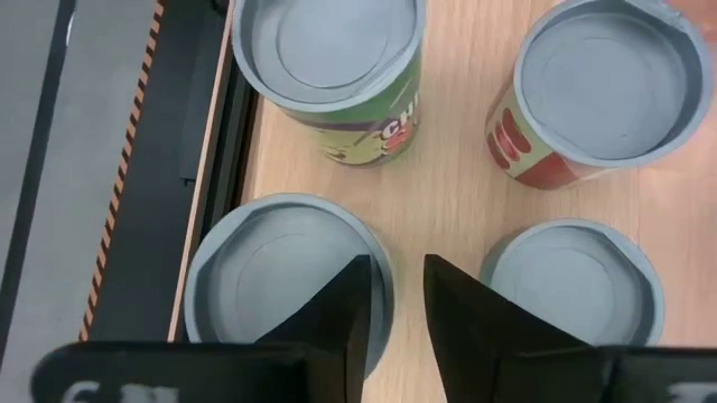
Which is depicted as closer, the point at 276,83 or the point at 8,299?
the point at 276,83

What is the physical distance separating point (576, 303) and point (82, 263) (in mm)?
1502

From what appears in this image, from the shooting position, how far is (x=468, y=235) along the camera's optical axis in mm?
183

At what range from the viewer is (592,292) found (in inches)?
5.74

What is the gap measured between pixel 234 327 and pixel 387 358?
0.09 meters

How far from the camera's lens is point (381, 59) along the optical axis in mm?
113

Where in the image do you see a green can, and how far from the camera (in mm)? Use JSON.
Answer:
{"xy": [331, 73], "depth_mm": 116}

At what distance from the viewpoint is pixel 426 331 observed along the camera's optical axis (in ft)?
0.59

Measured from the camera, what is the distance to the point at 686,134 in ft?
0.40

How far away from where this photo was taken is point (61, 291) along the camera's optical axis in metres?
1.22

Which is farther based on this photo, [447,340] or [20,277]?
[20,277]

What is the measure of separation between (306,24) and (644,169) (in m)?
0.21

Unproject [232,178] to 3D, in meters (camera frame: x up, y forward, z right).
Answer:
(0.016, 0.212, -0.076)

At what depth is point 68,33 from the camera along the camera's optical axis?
1339 millimetres

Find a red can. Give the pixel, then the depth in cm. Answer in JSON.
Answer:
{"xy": [583, 101], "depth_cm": 13.1}

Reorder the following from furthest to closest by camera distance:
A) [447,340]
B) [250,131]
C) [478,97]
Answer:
[250,131] → [478,97] → [447,340]

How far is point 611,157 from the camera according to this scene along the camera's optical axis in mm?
125

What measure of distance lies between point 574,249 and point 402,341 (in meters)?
0.09

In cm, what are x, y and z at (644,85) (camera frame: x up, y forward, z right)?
(4.3, 12.7, 10.0)
